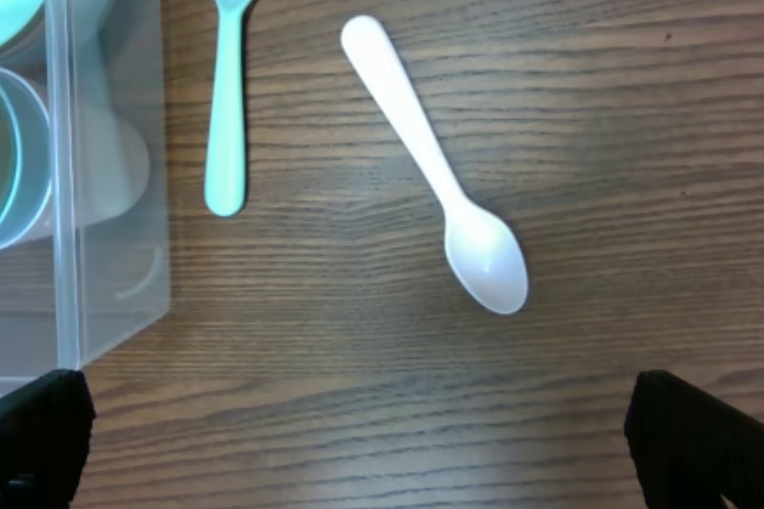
If the gripper were to line up with the white spoon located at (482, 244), would it shift left or right?
Answer: right
Quick check: fingertips to the white spoon, along the approach axis, how far, in centimeters? Leave out the unit.
Answer: 16.1
